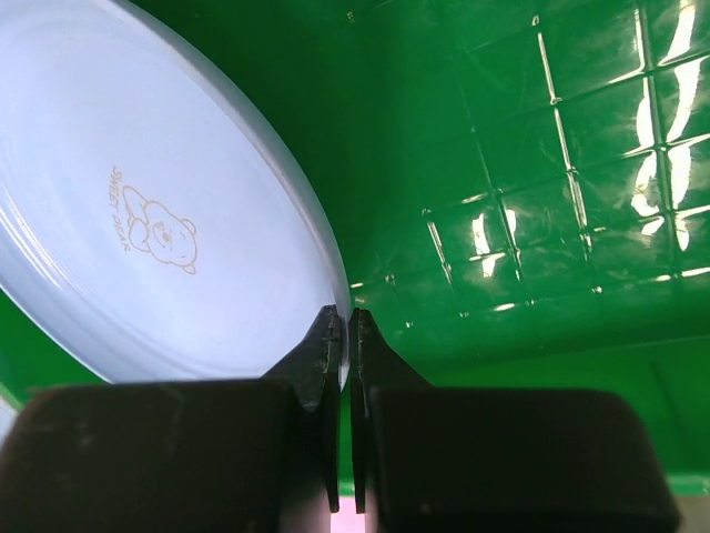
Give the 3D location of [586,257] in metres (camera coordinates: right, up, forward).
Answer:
(0.090, 0.003, 0.169)

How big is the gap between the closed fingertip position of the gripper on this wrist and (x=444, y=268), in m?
0.059

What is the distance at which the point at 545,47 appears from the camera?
0.453ft

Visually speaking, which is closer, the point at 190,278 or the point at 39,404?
the point at 39,404

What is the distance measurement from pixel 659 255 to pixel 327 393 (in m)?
0.147

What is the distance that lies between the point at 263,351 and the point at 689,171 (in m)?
0.176

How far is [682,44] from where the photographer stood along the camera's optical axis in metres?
0.129

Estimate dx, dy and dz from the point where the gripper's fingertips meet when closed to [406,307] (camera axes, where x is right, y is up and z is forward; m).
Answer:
(0.026, -0.001, 0.054)

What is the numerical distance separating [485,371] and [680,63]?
139mm

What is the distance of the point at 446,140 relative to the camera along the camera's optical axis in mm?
161

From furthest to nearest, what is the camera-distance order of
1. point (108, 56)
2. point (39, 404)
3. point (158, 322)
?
point (158, 322) > point (108, 56) > point (39, 404)

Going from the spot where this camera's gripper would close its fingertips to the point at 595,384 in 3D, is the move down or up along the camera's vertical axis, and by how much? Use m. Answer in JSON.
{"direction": "down", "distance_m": 0.030}

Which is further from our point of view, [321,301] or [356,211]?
[356,211]

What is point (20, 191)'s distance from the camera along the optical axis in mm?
193

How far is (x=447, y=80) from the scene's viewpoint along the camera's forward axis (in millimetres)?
151

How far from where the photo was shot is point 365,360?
9.7 cm

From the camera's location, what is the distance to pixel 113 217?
18.9 cm

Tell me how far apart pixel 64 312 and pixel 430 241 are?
0.189 meters

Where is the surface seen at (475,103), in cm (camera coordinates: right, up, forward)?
(4.2, 5.7, 15.2)

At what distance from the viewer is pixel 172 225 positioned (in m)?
0.177

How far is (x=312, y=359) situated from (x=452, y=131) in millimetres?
103

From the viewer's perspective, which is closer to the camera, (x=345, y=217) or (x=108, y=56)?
(x=108, y=56)

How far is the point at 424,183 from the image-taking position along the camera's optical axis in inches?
6.77

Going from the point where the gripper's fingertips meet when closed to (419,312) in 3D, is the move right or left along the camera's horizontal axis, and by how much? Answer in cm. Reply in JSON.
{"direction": "right", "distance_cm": 3.2}

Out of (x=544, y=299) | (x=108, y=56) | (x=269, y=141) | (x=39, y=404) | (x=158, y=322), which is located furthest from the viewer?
(x=158, y=322)

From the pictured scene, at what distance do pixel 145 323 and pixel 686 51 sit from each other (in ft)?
0.809

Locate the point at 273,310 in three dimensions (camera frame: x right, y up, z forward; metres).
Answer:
(-0.034, -0.018, 0.177)
